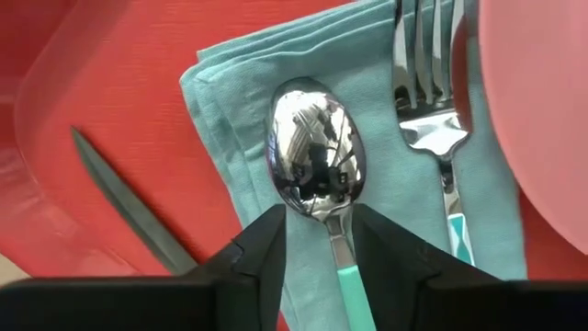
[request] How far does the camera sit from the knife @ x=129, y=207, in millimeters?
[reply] 145 millimetres.
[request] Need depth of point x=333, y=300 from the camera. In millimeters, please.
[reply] 144 millimetres.
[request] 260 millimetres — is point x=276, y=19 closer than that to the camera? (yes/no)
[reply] Yes.
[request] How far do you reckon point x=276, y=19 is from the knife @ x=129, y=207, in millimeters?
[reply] 112 millimetres.
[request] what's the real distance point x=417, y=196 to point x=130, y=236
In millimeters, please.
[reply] 140 millimetres.
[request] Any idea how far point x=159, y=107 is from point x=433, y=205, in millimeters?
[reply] 128 millimetres.
